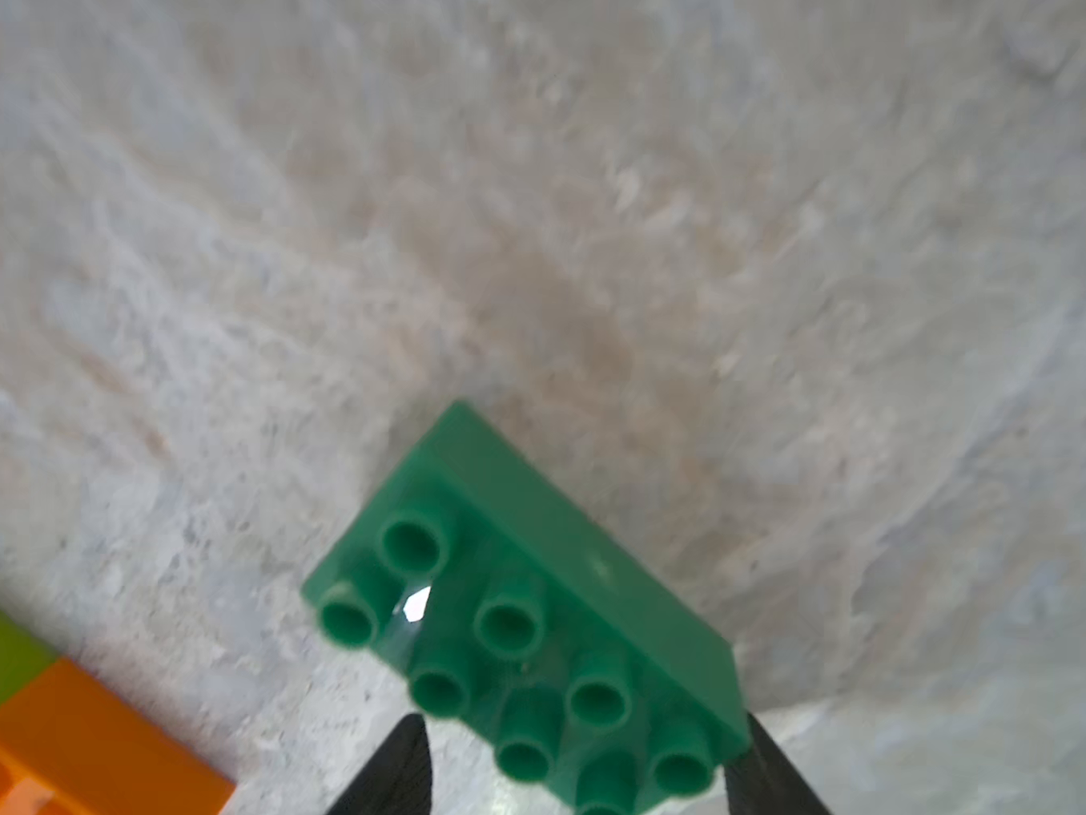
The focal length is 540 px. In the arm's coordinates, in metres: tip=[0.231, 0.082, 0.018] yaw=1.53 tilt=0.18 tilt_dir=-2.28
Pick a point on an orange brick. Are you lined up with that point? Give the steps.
Orange brick: at (74, 759)
Spot straight below the gripper: (573, 736)
Gap right in the picture: about -0.104 m
Gap up in the picture: about -0.019 m
Picture right, in the arm's axes = (cos(yaw), sin(yaw)) = (cos(1.53), sin(1.53)) = (0.041, 0.999)
Picture up, in the arm's axes = (-sin(yaw), cos(yaw)) = (-0.999, 0.041)
Move = gap right * picture right + gap up * picture up = -0.104 * (0.041, 0.999) + (-0.019) * (-0.999, 0.041) = (0.015, -0.105) m
Target = tip + move = (0.231, 0.082) + (0.015, -0.105) = (0.246, -0.023) m
Distance to move = sqrt(0.015^2 + (-0.105)^2) = 0.106 m
Lined up (within 0.02 m)? 0.106 >= 0.02, so no
